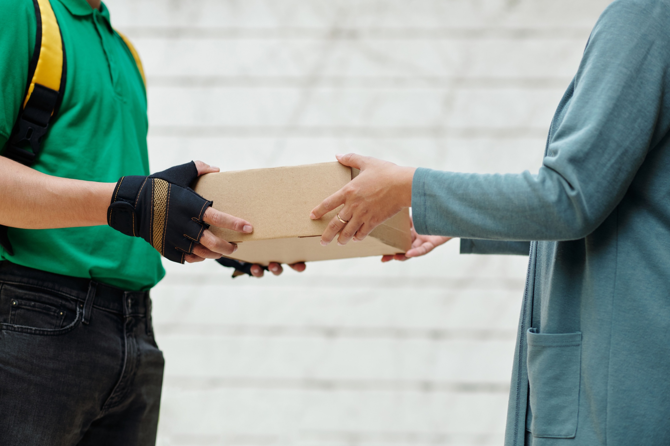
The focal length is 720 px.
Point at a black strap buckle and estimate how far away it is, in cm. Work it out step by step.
Pixel: (25, 139)
Edge pixels: (15, 160), (35, 124)
Size in the image = √((35 − 15)² + (160 − 124)²) = 41 px
True size ≈ 5.8 cm
Depth = focal length × true size / size in the image = 720 × 5.8 / 41 = 101.9 cm
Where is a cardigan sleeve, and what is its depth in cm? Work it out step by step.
Pixel: (494, 247)
Edge pixels: (460, 246), (530, 248)
Size in the image = √((530 − 460)² + (248 − 246)²) = 70 px
True size ≈ 11.6 cm
Depth = focal length × true size / size in the image = 720 × 11.6 / 70 = 119.3 cm
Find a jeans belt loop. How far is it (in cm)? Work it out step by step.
Pixel: (89, 301)
Edge pixels: (85, 323), (93, 281)
Size in the image = √((93 − 85)² + (323 − 281)²) = 43 px
True size ≈ 6.2 cm
Depth = focal length × true size / size in the image = 720 × 6.2 / 43 = 103.8 cm
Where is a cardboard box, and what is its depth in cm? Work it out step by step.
Pixel: (291, 214)
Edge pixels: (195, 189), (410, 240)
Size in the image = √((410 − 195)² + (240 − 189)²) = 221 px
True size ≈ 30.0 cm
Depth = focal length × true size / size in the image = 720 × 30.0 / 221 = 97.7 cm
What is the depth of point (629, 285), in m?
0.825
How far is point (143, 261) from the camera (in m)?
1.144
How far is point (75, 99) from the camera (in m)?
1.080
